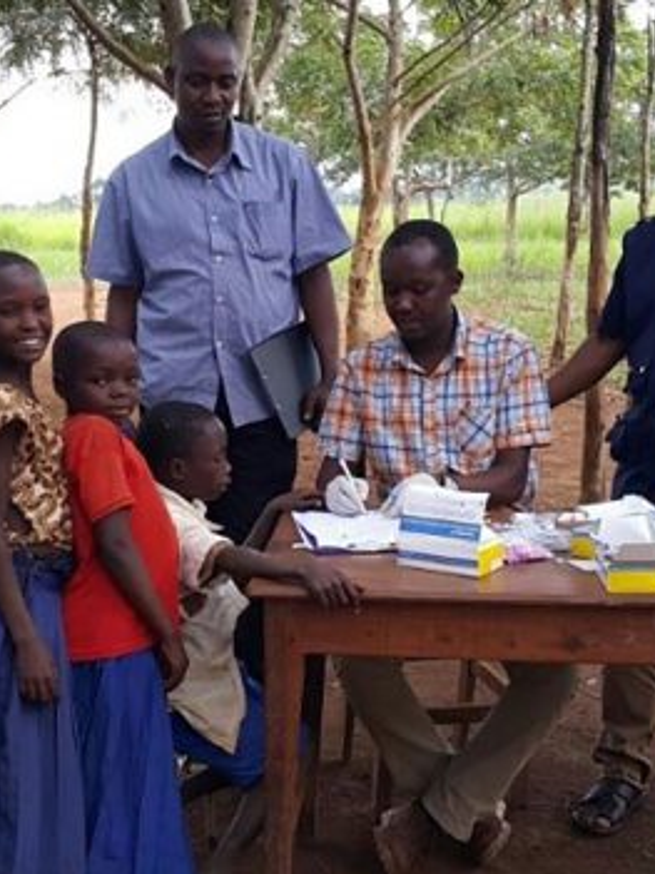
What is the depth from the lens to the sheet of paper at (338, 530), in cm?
288.3
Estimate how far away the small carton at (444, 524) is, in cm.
263.9
